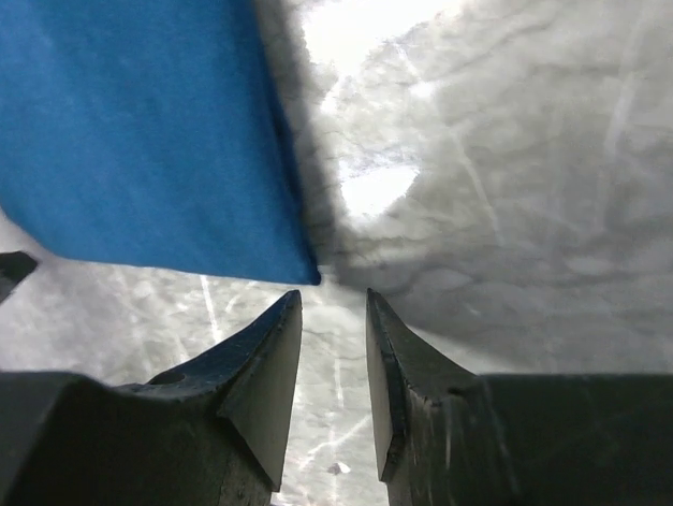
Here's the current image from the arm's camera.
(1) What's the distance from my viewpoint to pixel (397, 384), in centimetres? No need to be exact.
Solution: I'd estimate 8 centimetres.
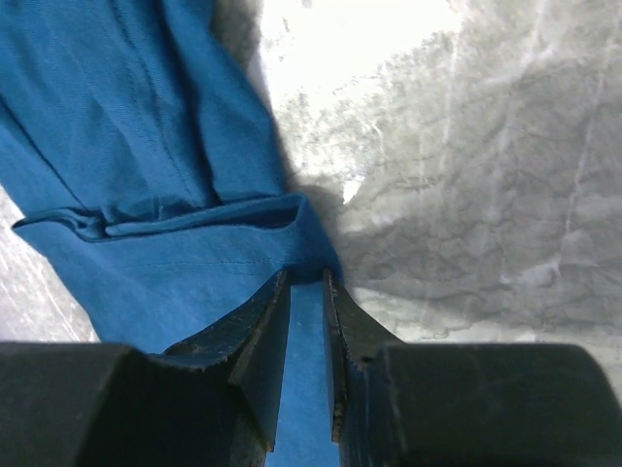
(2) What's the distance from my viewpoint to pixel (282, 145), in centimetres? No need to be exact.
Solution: I'd estimate 13 centimetres.
